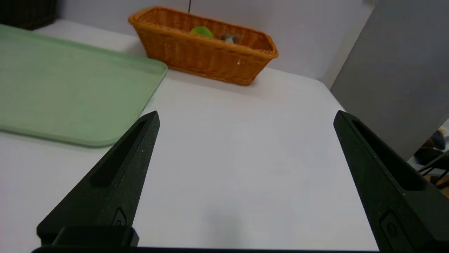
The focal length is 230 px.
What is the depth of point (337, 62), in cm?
62.6
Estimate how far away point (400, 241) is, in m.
0.070
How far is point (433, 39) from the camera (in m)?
0.601
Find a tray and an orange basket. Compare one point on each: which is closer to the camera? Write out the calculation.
Tray: at (69, 91), depth ≈ 33.5 cm
Orange basket: at (207, 56), depth ≈ 44.2 cm
Comparison: 33.5 < 44.2
Answer: tray
